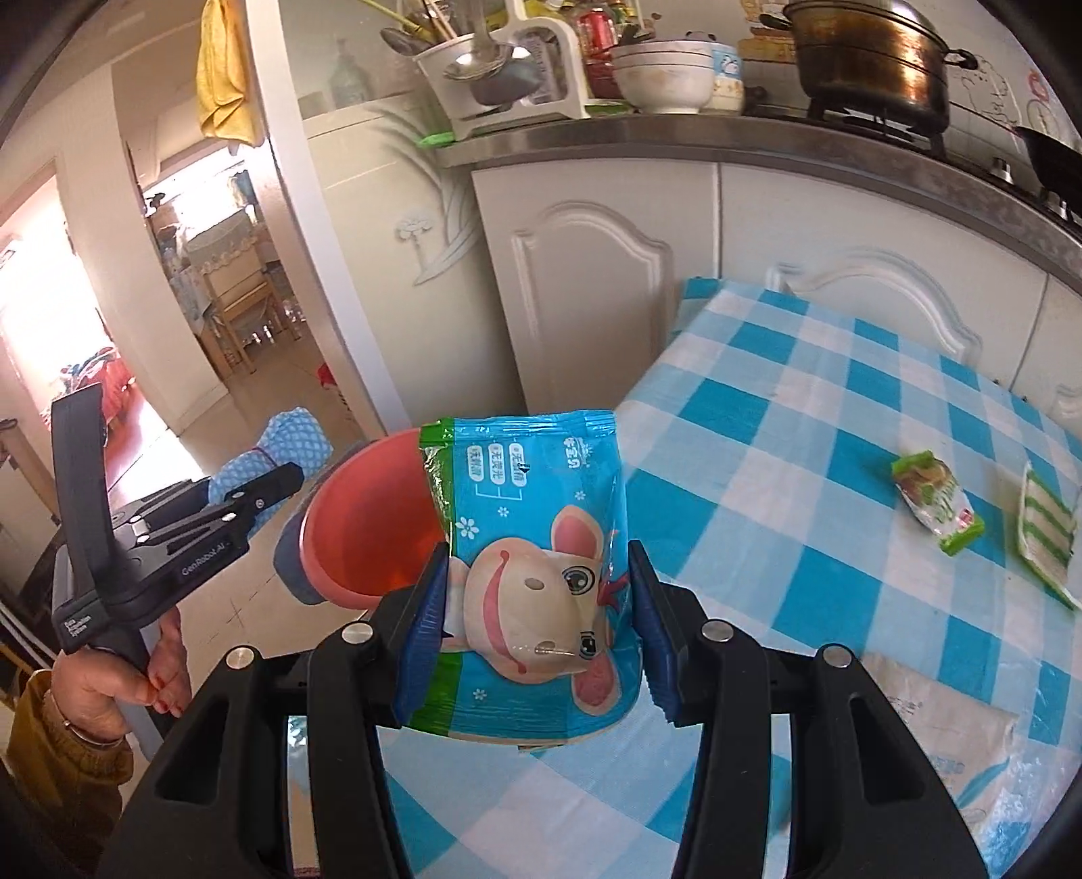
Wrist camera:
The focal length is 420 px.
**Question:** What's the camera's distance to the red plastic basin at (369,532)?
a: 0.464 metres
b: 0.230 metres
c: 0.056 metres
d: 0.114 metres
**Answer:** a

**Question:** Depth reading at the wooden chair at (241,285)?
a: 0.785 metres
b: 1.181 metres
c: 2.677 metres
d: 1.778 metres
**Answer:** d

